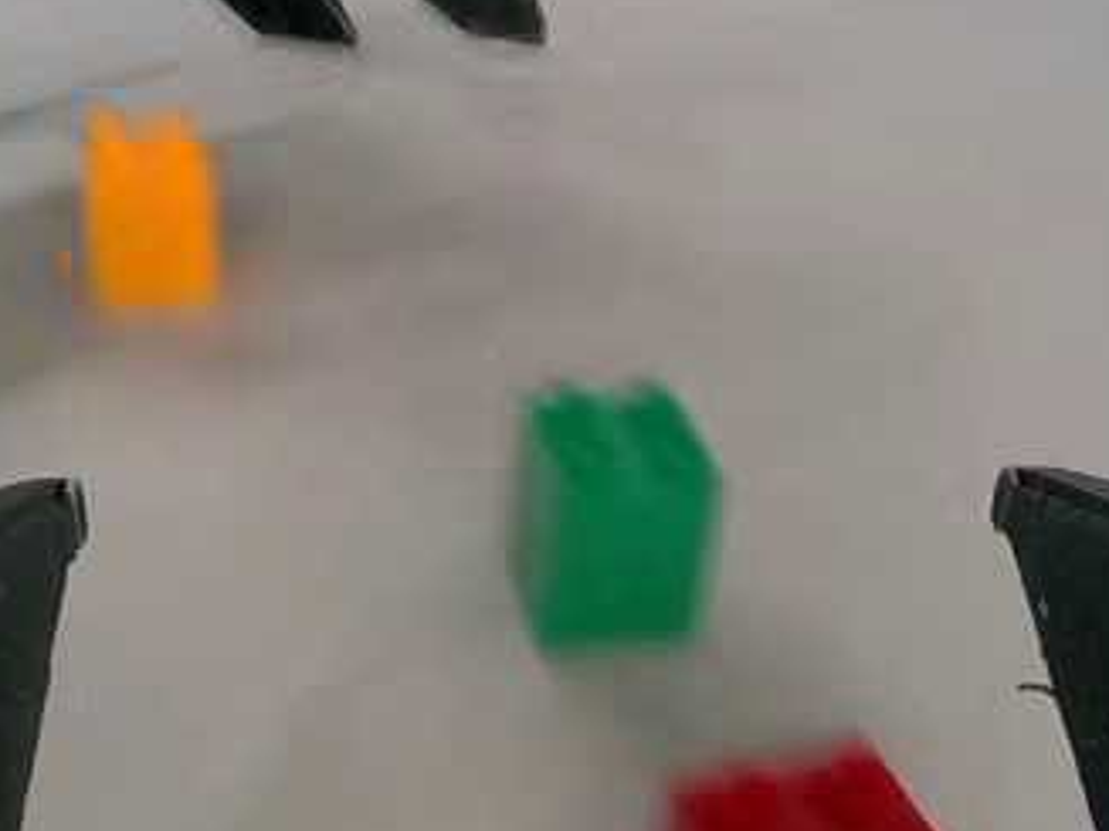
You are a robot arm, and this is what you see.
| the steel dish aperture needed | not found |
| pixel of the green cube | (615, 510) |
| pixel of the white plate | no white plate in this image |
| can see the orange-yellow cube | yes |
